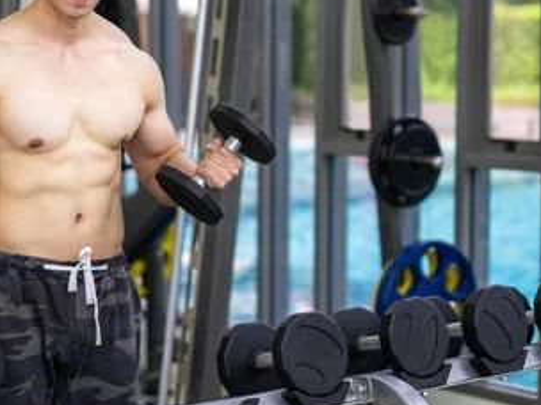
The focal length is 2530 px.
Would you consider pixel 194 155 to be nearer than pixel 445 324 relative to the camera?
No

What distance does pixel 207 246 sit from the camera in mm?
5997

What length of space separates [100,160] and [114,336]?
0.29 meters

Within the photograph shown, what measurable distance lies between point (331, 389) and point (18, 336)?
19.2 inches

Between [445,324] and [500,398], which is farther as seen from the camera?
[500,398]

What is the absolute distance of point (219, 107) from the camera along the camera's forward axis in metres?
3.80

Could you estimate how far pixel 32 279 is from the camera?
387cm

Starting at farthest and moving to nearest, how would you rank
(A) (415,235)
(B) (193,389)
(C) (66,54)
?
(A) (415,235)
(B) (193,389)
(C) (66,54)

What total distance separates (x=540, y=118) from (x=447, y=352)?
2516 mm

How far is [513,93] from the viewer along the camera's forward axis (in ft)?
22.3

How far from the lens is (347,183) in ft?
25.5

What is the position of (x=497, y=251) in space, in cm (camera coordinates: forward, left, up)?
(696, -63, -13)

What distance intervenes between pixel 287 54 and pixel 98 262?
4092 mm

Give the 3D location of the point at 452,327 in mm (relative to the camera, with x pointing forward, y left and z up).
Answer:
(4337, -313, -215)

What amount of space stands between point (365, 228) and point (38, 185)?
4.02m

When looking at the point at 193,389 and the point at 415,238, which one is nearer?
the point at 193,389

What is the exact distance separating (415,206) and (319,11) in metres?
0.89

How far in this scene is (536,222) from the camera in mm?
6734

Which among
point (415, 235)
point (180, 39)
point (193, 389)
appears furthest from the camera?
point (180, 39)

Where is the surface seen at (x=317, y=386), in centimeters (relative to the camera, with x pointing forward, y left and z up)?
(379, -7, -28)

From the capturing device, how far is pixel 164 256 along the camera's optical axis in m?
8.06

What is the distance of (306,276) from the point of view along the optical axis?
8126 millimetres

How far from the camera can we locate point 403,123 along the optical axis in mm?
6334
